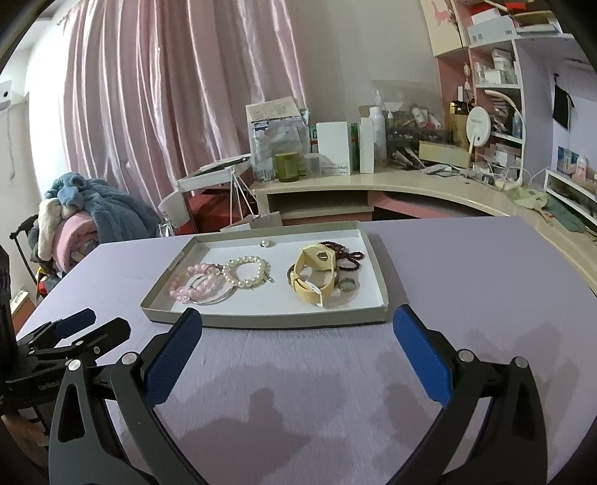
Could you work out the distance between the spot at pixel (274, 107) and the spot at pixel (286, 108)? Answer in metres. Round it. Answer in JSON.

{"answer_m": 0.05}

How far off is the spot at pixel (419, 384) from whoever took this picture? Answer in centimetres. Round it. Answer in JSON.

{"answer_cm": 15}

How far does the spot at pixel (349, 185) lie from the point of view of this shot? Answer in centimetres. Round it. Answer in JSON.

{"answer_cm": 68}

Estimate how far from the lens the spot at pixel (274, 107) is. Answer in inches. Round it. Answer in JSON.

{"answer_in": 31}

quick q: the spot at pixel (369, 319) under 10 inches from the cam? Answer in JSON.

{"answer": true}

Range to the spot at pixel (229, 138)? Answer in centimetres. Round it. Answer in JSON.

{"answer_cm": 95}

